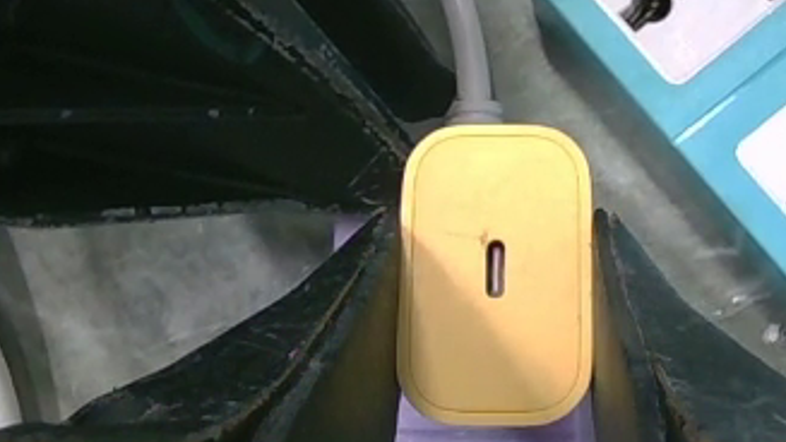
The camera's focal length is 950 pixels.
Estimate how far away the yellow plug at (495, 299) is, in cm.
13.4
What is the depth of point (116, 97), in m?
0.148
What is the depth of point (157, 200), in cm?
16.2
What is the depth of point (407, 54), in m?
0.190
